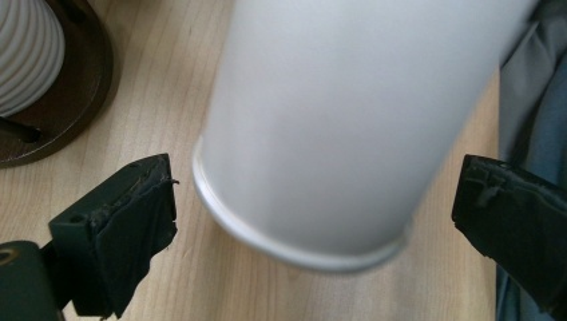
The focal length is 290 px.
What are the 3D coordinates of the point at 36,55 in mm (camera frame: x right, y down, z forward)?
(-108, -46, 126)

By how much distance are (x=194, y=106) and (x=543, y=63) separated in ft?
0.802

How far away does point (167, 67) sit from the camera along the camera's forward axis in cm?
16.4

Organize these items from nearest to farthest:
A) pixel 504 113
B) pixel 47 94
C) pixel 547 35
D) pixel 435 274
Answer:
pixel 47 94, pixel 435 274, pixel 504 113, pixel 547 35

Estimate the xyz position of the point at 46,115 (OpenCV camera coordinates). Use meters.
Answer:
(-0.115, -0.022, 0.139)

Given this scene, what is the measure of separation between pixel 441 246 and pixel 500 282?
43 mm

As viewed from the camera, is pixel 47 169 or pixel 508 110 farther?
pixel 508 110

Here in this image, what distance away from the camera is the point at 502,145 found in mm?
193

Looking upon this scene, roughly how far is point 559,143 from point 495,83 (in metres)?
0.056

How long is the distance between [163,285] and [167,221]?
0.083 metres

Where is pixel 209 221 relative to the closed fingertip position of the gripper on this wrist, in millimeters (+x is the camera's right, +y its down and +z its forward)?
(-49, 25, 41)

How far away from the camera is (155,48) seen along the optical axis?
6.49 inches

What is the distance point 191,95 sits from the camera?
164mm

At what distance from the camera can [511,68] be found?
21.1 centimetres

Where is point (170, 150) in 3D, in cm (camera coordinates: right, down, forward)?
(-6.1, -0.5, 15.7)

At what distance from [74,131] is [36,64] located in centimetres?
3.3

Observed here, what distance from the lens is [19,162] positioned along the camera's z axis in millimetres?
139

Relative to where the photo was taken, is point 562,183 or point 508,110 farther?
point 508,110

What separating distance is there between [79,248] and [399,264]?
16.1 cm

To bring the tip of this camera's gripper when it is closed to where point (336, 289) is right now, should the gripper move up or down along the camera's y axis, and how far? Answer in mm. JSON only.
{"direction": "down", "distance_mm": 64}

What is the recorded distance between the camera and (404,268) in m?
0.168

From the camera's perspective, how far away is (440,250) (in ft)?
0.569

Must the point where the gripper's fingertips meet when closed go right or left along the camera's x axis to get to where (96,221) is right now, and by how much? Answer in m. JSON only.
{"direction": "left", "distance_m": 0.046}

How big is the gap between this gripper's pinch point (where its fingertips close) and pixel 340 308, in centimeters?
8.9

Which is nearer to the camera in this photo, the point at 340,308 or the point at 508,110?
the point at 340,308

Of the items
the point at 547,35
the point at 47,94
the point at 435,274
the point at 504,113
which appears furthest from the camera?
the point at 547,35

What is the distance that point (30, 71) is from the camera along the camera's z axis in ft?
0.414
